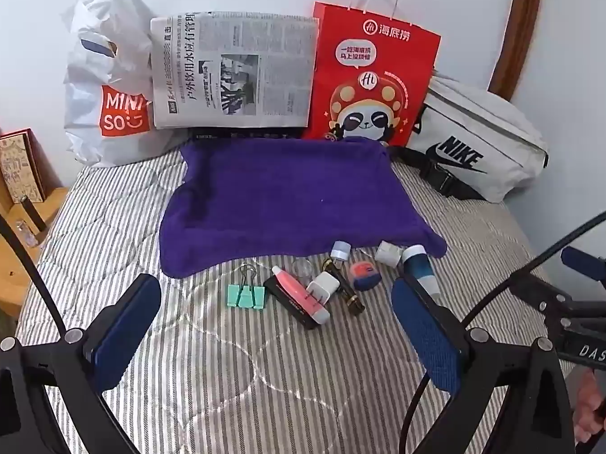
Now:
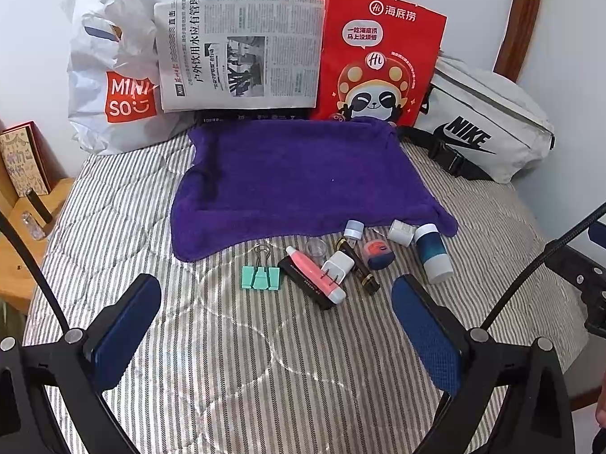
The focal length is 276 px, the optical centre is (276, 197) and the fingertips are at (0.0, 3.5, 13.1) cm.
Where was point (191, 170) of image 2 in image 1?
[182, 187]
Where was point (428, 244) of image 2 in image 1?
[416, 265]
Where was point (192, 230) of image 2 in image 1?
[180, 247]
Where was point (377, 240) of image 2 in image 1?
[364, 261]
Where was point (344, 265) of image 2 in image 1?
[329, 286]
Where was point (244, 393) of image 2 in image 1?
[226, 408]
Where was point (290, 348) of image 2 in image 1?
[273, 366]
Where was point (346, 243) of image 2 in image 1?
[332, 264]
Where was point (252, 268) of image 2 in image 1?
[238, 286]
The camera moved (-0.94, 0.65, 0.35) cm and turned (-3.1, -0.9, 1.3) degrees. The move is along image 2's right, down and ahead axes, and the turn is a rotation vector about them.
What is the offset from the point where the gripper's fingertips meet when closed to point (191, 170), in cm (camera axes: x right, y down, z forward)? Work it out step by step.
Same point in image 1: (182, 187)
Lens distortion: small
Corrected for the turn = (182, 187) rotated by (3.1, 0.9, -1.3) degrees = (186, 174)
Parallax in x = 186 − 191 = -5 px, too small to triangulate
Estimated depth ≈ 35.4 cm
Right of the camera ≈ -11.3 cm
Down from the camera ≈ -3.5 cm
Offset = (right, down, depth) − fingertips = (-11.3, -3.5, 35.4) − (0.0, 3.5, 13.1) = (-11.3, -7.0, 22.3) cm
Is that point where the fingertips would close? no
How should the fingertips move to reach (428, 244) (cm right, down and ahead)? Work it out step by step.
Same point in image 1: (416, 265)
Lens distortion: too large to triangulate
Estimated depth ≈ 31.3 cm
Right of the camera ≈ 19.6 cm
Down from the camera ≈ 6.1 cm
Offset = (right, down, depth) − fingertips = (19.6, 6.1, 31.3) − (0.0, 3.5, 13.1) = (19.6, 2.6, 18.2) cm
Is that point where the fingertips would close? no
